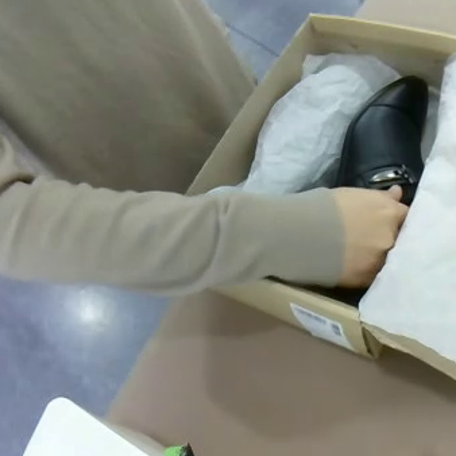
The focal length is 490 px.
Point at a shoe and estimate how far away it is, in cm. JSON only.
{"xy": [381, 154], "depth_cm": 45.2}
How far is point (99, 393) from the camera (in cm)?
161.7
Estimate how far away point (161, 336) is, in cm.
54.3
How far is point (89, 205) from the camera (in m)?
0.354
